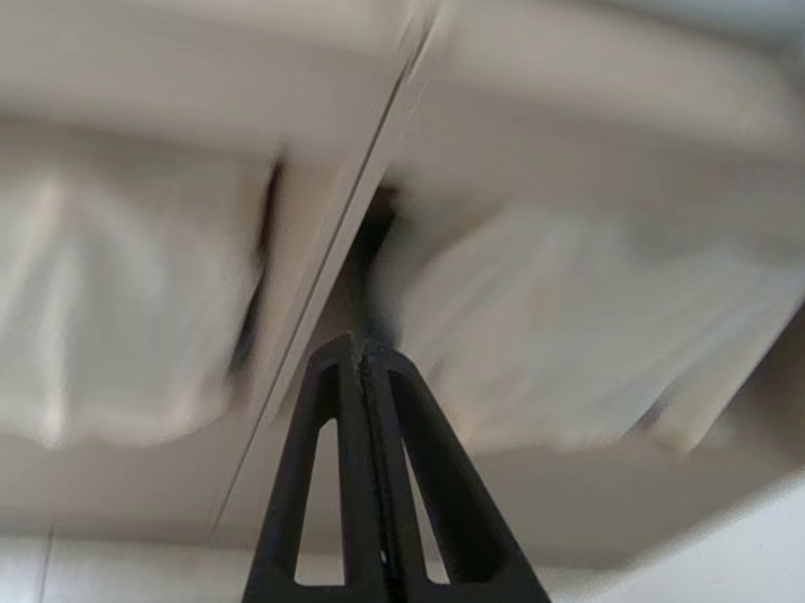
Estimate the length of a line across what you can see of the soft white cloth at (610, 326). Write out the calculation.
True size ≈ 47.2 cm
Edge pixels: (392, 326), (782, 326)
Apparent size = 782 - 392 = 390 px
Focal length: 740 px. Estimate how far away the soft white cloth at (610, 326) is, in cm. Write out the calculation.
Distance = focal length * true size / apparent size = 740 * 47.2 / 390 = 89.6 cm
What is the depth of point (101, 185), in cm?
72.0
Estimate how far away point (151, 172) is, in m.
0.754
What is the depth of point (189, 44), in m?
0.466
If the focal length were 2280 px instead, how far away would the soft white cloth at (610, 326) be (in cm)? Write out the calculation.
Distance = focal length * true size / apparent size = 2280 * 47.2 / 390 = 275.9 cm
